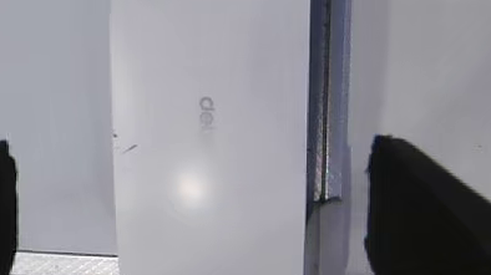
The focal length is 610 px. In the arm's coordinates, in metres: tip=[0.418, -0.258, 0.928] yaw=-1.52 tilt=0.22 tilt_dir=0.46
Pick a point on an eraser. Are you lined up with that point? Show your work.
Eraser: pixel (211, 112)
Going straight down, the gripper lands at: (204, 89)
Gap right in the picture ≈ 0.003 m
Gap up in the picture ≈ -0.007 m
Picture right, in the arm's axes = (cos(yaw), sin(yaw)) = (cos(-1.52), sin(-1.52)) = (0.051, -0.999)
Picture up, in the arm's axes = (-sin(yaw), cos(yaw)) = (0.999, 0.051)
Move = gap right × picture right + gap up × picture up = 0.003 × (0.051, -0.999) + (-0.007) × (0.999, 0.051) = (-0.007, -0.003) m
New position = tip + move = (0.418, -0.258) + (-0.007, -0.003) = (0.411, -0.261) m
Length of the move = √((-0.007)² + (-0.003)²) = 0.008 m
Lined up (within 0.02 m)? 0.008 < 0.02, so yes
